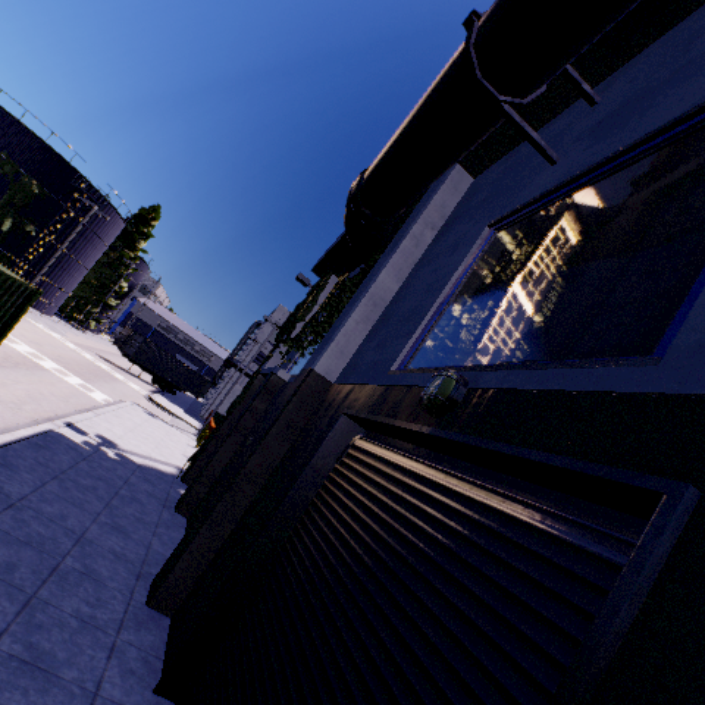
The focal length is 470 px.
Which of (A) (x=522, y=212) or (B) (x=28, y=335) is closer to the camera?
(A) (x=522, y=212)

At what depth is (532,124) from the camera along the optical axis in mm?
7913

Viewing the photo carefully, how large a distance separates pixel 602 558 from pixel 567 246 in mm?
3206

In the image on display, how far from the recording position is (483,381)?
3984 mm

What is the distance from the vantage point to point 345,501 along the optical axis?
5.41 m

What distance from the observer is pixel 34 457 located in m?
10.5

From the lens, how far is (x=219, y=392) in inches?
1918

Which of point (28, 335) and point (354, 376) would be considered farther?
point (28, 335)

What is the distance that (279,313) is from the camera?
52933 mm

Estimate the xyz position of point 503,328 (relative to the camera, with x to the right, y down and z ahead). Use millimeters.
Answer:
(1468, -213, 4646)

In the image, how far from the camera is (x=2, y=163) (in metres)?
38.6

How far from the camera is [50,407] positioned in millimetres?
16466

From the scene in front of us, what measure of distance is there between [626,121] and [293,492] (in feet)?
18.9

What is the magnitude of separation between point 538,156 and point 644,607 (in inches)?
260

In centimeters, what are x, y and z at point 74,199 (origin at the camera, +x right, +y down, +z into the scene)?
(-2454, -1328, 4255)

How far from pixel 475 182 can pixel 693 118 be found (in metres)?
5.55

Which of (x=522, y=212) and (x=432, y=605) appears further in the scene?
(x=522, y=212)

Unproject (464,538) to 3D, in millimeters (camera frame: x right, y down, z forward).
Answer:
(805, 1342, 3267)

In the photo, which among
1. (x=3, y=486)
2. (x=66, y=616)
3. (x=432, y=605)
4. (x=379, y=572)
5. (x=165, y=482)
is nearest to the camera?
(x=432, y=605)

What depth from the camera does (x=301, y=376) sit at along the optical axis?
348 inches

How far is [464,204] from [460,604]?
299 inches

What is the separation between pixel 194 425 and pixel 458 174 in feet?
107

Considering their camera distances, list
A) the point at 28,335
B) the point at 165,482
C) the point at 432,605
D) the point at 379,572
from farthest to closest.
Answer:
the point at 28,335 > the point at 165,482 > the point at 379,572 > the point at 432,605
